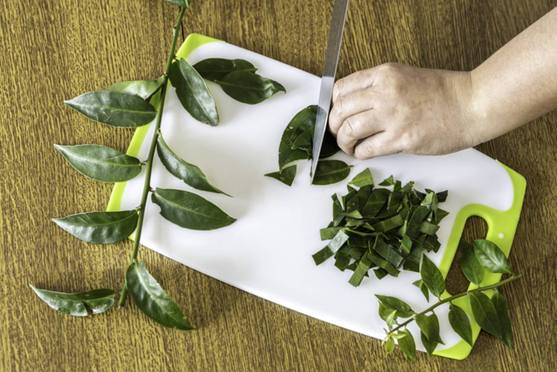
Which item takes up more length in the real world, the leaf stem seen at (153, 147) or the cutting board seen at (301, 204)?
cutting board
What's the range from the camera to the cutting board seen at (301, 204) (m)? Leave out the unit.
0.810
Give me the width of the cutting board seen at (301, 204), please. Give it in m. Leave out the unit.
0.217
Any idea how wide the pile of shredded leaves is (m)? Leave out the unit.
0.102
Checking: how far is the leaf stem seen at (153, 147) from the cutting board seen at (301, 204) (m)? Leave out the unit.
0.150
